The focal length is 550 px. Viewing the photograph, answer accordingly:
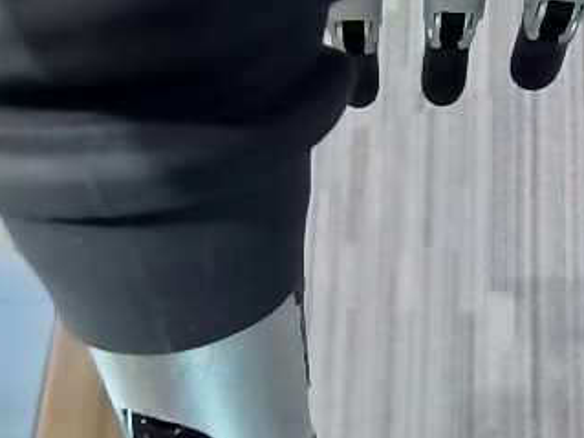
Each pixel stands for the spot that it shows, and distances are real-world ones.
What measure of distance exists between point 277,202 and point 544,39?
11.7cm

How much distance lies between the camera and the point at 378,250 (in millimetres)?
817

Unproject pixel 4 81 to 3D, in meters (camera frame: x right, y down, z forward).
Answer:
(-0.023, -0.011, 0.048)

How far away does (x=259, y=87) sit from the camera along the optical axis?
0.176ft

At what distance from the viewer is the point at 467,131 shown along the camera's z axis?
2.444 feet

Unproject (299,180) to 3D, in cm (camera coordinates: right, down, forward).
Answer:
(0.1, -0.5, 6.6)

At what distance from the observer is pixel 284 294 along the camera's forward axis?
68mm

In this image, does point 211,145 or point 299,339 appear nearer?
point 211,145

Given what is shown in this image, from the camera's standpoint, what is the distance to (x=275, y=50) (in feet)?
0.172

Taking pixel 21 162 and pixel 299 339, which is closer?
pixel 21 162

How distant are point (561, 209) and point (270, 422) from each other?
64.4 centimetres

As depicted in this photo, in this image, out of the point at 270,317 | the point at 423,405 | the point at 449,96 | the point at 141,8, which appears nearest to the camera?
the point at 141,8

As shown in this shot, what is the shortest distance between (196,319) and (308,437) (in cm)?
3.4

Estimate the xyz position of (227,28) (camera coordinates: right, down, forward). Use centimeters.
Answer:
(-0.5, -1.6, 4.7)

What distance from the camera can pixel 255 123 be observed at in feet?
0.179

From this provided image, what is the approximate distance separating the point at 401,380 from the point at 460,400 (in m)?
0.092

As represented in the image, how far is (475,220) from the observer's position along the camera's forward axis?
0.709 m

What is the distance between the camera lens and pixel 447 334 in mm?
707

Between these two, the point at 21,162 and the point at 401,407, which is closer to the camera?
the point at 21,162

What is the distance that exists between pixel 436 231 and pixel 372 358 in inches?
8.02

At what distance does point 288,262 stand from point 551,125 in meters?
0.686

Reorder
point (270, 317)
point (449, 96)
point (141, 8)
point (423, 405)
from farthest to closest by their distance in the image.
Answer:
point (423, 405)
point (449, 96)
point (270, 317)
point (141, 8)

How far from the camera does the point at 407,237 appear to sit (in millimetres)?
784
